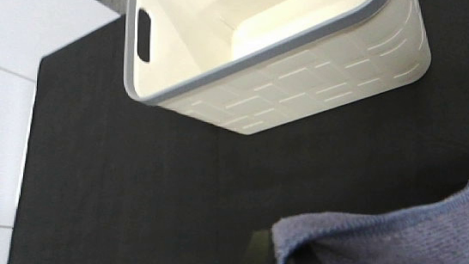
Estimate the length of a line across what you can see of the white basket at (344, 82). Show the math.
Real size ~ 38.8 cm
Edges: (124, 48), (429, 48)
Size in the image = 429 - 124 = 305 px
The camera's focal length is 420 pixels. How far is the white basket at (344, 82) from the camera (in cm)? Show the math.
Distance from the camera = focal length * real size / size in the image = 420 * 38.8 / 305 = 53.4 cm
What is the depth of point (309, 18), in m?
0.661
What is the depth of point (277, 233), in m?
0.112
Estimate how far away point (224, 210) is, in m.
0.658
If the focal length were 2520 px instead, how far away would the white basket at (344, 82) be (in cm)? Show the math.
Distance from the camera = focal length * real size / size in the image = 2520 * 38.8 / 305 = 320.6 cm
